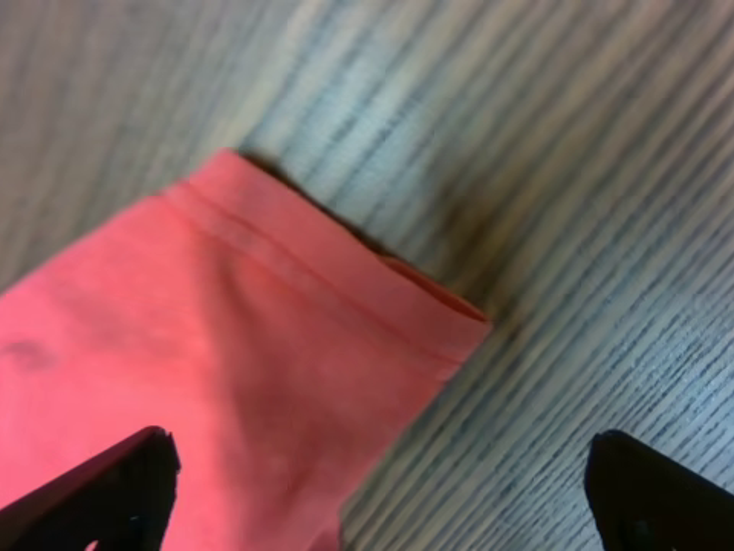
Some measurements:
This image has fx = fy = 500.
In camera coordinates, point (242, 414) has a depth of 13.8 centimeters.
Looking through the camera, point (396, 95) is about 11.5 centimeters away.
Point (311, 312) appears at a camera distance of 12.8 centimeters.
